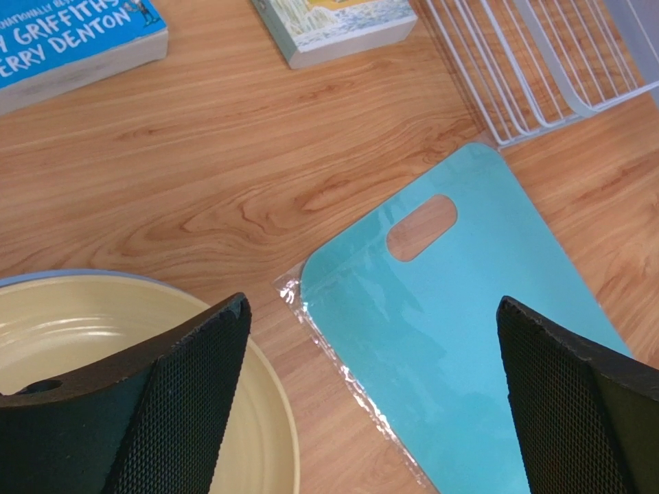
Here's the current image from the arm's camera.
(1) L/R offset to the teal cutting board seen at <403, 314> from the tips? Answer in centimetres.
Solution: To line the gripper up with the teal cutting board seen at <403, 314>, it needs to move 2.2 cm to the right.
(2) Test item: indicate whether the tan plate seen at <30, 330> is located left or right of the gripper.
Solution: From the hand's current position, the tan plate seen at <30, 330> is to the left.
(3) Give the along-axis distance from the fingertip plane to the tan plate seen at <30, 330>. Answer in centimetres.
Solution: Only counting the approach direction, the tan plate seen at <30, 330> is forward of the fingertip plane by 3.2 cm.
